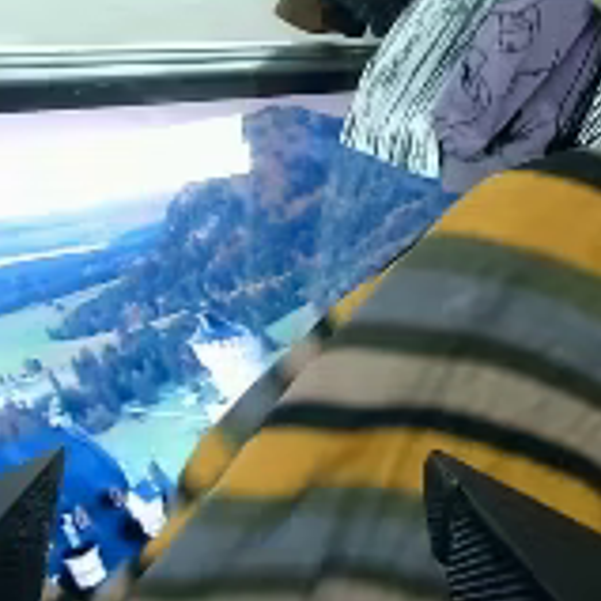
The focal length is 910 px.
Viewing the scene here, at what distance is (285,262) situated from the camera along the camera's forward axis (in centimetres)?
79.0

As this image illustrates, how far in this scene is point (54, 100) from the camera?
2.731 ft

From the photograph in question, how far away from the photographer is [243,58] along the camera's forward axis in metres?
0.993

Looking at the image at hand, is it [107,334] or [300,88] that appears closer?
[107,334]

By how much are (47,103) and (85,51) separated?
107mm

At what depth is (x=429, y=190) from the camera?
0.953 metres

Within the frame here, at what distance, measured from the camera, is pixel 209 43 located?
99.4 centimetres

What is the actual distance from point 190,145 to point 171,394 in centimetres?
30.3

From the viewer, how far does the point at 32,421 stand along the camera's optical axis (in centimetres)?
58.4

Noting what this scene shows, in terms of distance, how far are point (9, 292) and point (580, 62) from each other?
56.9 cm

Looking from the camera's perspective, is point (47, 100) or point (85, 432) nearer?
point (85, 432)

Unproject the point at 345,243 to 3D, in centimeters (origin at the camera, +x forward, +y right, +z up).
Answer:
(84.0, 4.1, 5.2)

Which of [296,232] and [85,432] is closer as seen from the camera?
[85,432]

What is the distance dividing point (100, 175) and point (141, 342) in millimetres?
187

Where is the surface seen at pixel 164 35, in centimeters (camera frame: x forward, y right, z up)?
(97.7, -14.6, 28.5)

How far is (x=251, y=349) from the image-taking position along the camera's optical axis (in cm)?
70.5

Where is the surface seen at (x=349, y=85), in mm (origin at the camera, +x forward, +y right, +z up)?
(1083, 57, 254)

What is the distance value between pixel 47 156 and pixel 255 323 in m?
0.235

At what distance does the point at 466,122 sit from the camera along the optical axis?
35.98 inches

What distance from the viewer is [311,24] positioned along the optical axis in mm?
1075

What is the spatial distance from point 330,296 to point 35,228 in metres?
0.253
